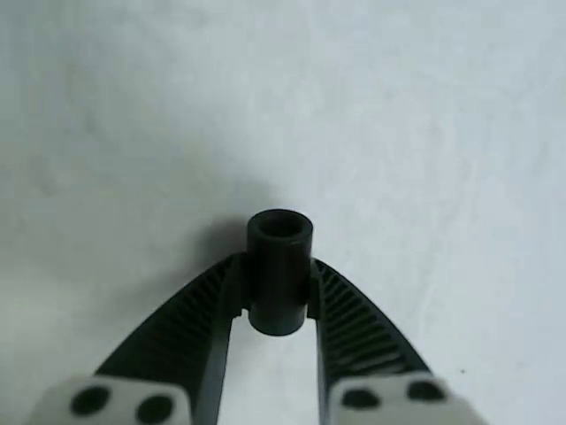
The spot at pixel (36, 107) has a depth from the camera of 11.8 cm.
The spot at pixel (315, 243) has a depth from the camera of 13.8 cm.
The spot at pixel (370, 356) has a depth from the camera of 8.7 cm.
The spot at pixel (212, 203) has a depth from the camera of 13.0 cm.
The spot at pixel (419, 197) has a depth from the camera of 14.3 cm.
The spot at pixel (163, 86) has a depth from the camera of 12.5 cm.
